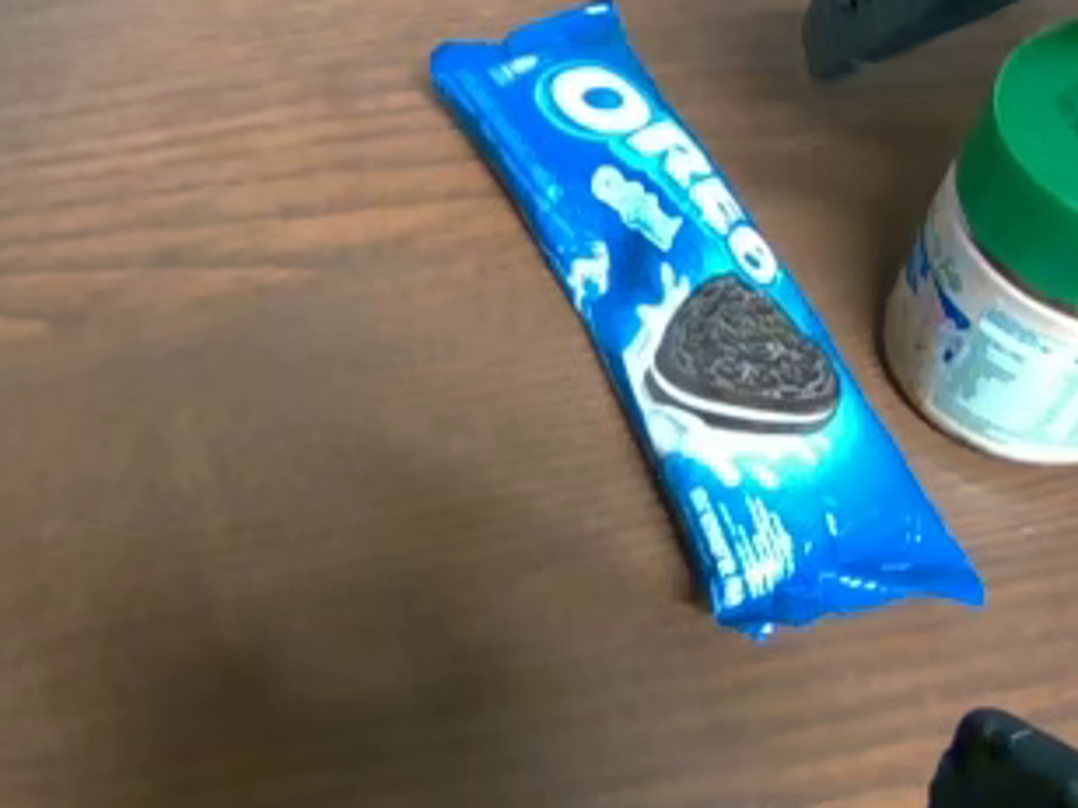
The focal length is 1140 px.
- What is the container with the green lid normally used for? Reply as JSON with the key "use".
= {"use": "storing things inside, kept closed by its lid"}
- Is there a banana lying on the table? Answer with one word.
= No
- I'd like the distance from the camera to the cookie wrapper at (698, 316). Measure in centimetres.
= 26.9
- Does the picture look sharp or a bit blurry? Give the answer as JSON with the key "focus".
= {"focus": "a bit blurry"}
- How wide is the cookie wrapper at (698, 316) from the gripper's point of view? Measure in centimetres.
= 4.8
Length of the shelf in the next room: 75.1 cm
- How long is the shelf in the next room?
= It's 75.1 cm long.
